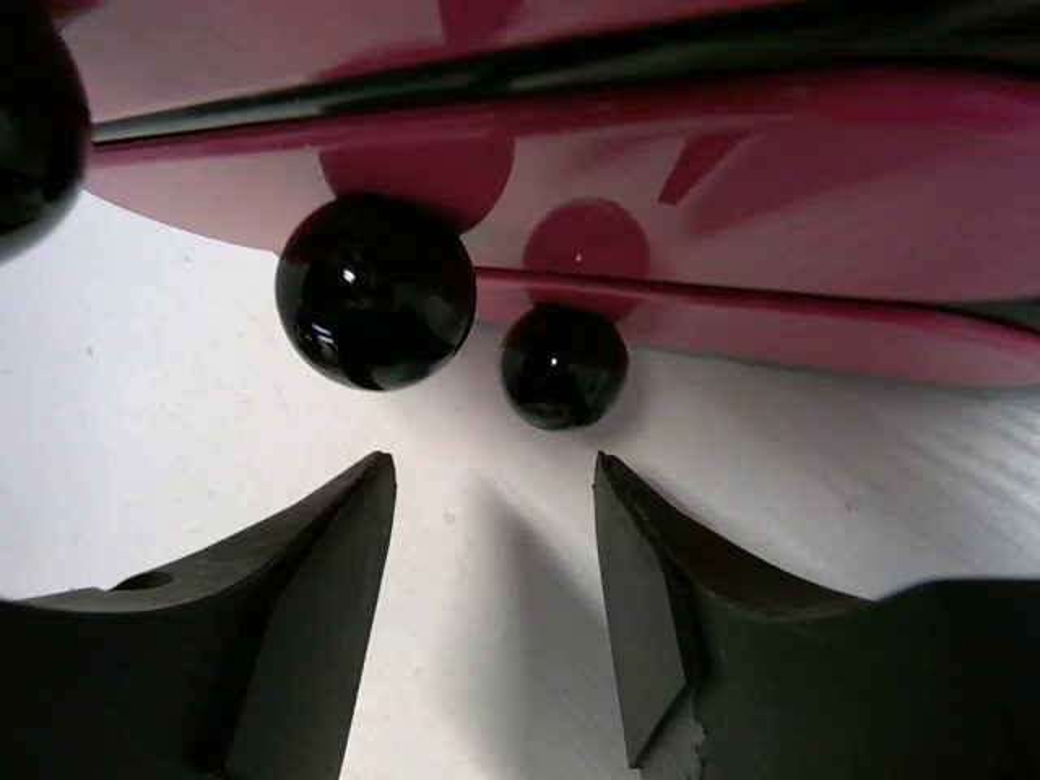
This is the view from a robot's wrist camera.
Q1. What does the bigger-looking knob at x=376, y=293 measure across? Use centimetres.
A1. 3.0 centimetres.

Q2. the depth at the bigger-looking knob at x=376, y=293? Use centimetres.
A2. 9.0 centimetres.

